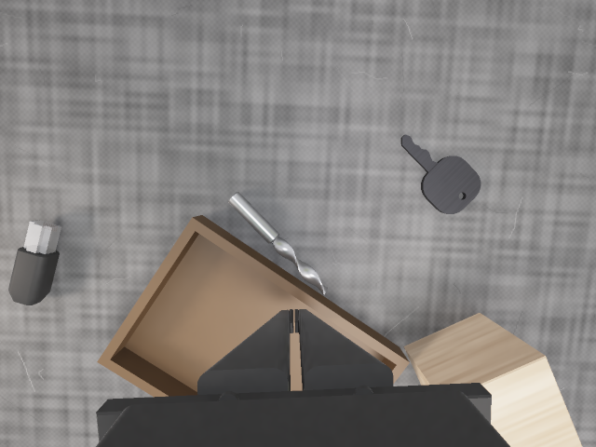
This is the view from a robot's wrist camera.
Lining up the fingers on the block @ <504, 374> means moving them 8.9 cm right and 1.4 cm down.
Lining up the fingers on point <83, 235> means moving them 11.6 cm left and 4.0 cm up.
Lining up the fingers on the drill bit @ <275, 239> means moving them 1.0 cm left and 3.8 cm up.
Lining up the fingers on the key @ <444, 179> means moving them 8.1 cm right and 7.0 cm up.
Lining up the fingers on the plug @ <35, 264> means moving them 13.3 cm left and 2.6 cm up.
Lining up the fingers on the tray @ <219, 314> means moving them 4.2 cm left and 0.5 cm down.
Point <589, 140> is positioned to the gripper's right.
